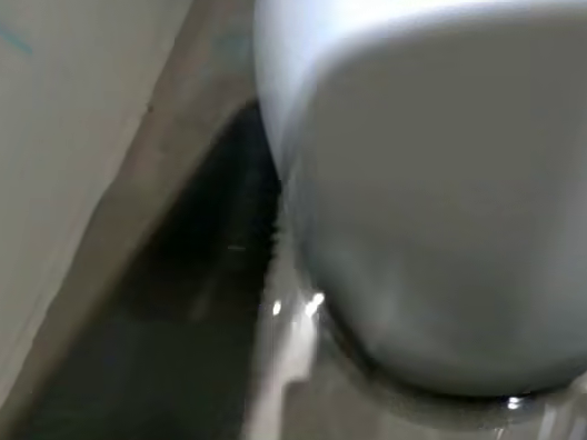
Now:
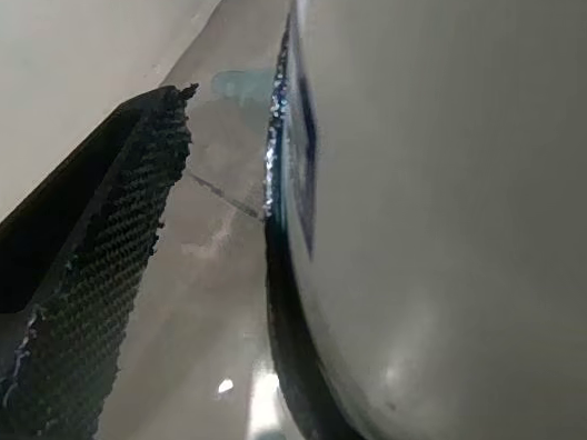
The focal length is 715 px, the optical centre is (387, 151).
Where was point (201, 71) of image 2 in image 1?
[201, 37]
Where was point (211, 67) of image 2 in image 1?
[209, 32]
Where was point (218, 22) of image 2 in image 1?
out of view
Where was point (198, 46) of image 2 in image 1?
[194, 15]
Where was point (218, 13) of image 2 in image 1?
out of view
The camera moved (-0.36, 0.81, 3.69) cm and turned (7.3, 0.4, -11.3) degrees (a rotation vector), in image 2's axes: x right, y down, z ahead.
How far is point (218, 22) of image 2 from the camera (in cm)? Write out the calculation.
Match in image 1: out of view, so can't triangulate
Estimated depth ≈ 25.9 cm
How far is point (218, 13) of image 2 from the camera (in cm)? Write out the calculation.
Match in image 1: out of view, so can't triangulate
Estimated depth ≈ 26.0 cm
